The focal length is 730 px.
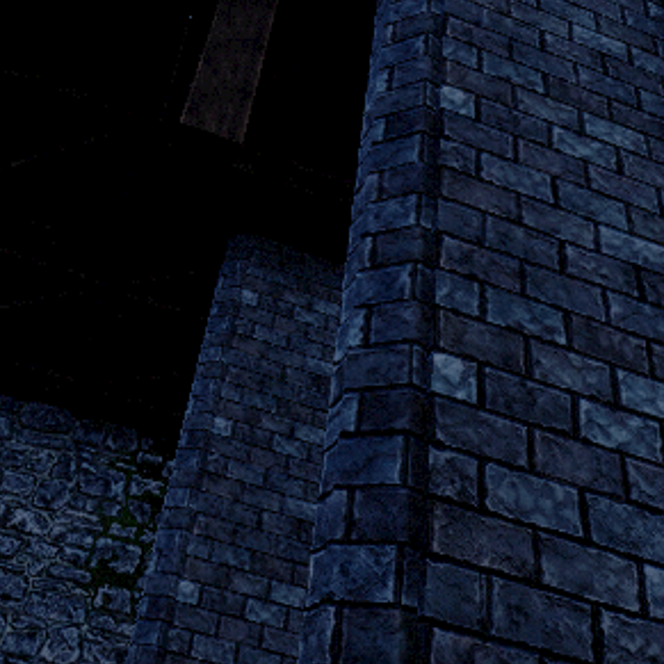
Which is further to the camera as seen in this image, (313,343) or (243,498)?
(313,343)

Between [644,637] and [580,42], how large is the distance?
3.10 m

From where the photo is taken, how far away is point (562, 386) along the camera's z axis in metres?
2.87

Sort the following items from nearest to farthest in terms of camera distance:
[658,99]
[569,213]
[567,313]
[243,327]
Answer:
1. [567,313]
2. [569,213]
3. [658,99]
4. [243,327]

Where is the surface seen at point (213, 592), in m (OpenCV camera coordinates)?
(-1.01, 2.14, 5.97)

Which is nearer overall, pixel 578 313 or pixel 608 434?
pixel 608 434

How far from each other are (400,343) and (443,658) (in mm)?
1063

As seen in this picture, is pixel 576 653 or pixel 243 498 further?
pixel 243 498

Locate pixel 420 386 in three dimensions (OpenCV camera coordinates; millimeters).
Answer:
(294, 192, 2664)

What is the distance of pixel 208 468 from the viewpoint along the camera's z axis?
255 inches

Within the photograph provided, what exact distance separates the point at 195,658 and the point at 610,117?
473 centimetres

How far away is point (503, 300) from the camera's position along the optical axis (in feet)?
9.77

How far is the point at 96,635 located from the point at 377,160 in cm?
1011

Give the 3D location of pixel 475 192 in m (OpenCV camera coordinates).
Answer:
(0.59, -0.60, 3.24)

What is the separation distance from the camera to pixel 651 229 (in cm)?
358

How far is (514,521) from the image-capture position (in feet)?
8.17

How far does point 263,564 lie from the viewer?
6260 mm

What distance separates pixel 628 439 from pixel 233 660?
411 cm

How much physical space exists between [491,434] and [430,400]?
0.24 metres

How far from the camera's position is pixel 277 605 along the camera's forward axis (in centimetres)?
614

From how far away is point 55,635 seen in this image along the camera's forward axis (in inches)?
422

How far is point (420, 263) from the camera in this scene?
9.70 feet

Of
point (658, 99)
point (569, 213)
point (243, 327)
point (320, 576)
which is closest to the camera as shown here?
point (320, 576)
